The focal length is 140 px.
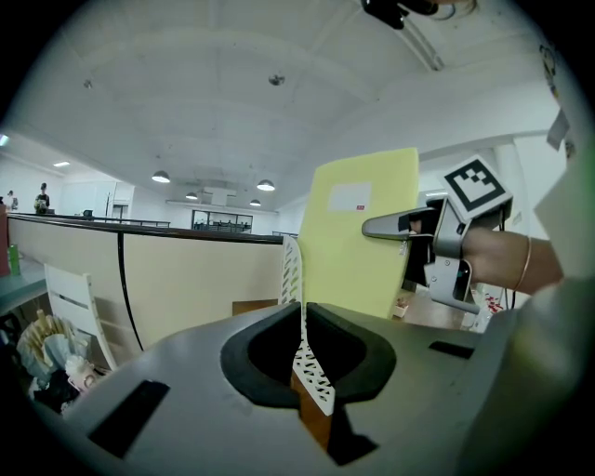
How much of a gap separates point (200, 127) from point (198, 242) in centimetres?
373.2

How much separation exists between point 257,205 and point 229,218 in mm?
1284

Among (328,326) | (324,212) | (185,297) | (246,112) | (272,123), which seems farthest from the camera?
(272,123)

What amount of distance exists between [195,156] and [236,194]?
2323 mm

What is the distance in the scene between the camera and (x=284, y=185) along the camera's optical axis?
512.8 cm

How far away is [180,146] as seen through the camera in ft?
8.960

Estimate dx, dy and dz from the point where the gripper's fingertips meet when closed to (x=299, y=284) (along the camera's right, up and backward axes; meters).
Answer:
(-0.008, -0.045, -0.164)

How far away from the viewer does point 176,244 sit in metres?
0.430

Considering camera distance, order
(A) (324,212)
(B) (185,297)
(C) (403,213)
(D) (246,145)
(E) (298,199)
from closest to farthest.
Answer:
(C) (403,213) → (A) (324,212) → (B) (185,297) → (D) (246,145) → (E) (298,199)

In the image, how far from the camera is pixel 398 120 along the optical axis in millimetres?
1564

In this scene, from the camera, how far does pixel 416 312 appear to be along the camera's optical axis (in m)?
0.486

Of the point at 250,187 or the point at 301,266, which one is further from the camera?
the point at 250,187

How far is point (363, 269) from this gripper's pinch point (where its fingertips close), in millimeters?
120

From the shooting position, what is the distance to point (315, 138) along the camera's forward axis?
10.215 feet

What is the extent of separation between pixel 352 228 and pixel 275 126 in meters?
3.606

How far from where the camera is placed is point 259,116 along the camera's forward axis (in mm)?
2400

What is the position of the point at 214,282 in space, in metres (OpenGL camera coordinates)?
(-0.341, -0.183, -0.496)

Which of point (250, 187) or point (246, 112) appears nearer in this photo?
point (246, 112)

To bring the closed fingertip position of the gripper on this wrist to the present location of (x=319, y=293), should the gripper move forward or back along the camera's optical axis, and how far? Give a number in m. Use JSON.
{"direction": "forward", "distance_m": 0.127}

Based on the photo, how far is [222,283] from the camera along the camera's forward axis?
510mm

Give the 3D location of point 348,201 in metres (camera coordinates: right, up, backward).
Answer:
(0.088, 0.064, -0.243)

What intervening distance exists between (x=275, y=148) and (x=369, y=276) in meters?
4.171

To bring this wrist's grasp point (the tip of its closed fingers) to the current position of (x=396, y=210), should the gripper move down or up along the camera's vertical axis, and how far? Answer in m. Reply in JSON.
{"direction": "up", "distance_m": 0.091}

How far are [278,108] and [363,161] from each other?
320.5 cm

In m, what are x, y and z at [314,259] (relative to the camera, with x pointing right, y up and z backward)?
(0.029, -0.044, -0.262)

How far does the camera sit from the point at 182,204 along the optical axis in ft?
16.215

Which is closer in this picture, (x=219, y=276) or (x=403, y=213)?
(x=403, y=213)
